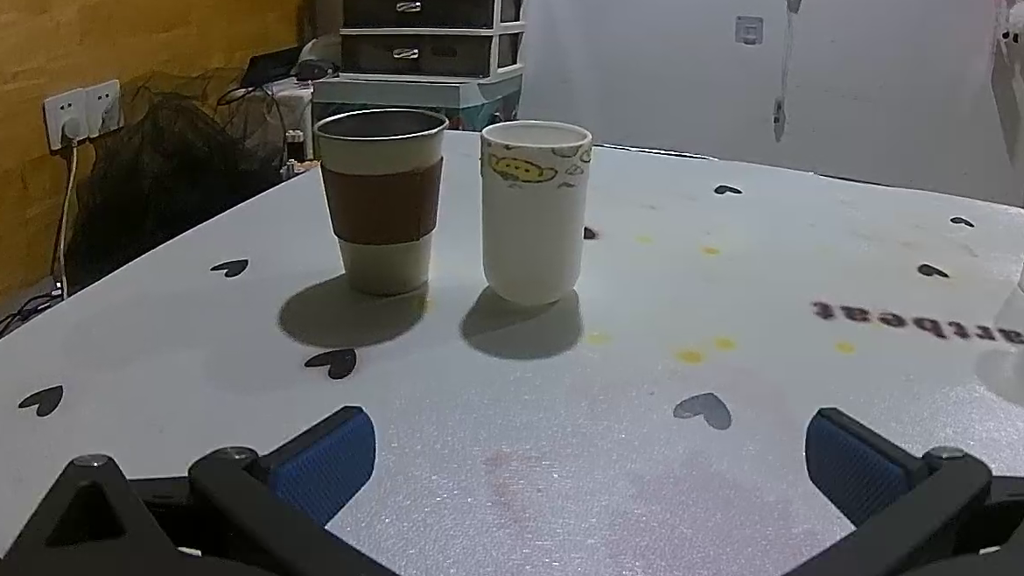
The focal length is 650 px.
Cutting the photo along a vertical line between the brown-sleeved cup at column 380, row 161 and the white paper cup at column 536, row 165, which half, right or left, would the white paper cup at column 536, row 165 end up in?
right
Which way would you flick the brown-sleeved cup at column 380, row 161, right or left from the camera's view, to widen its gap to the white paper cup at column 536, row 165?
left
